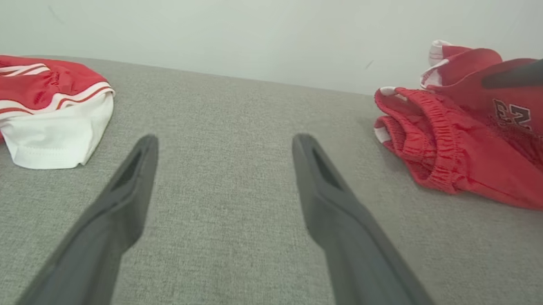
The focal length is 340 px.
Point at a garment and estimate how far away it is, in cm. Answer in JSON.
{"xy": [508, 144], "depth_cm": 27.5}
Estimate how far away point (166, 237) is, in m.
0.229
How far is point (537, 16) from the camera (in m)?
0.576
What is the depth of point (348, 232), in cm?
7.6
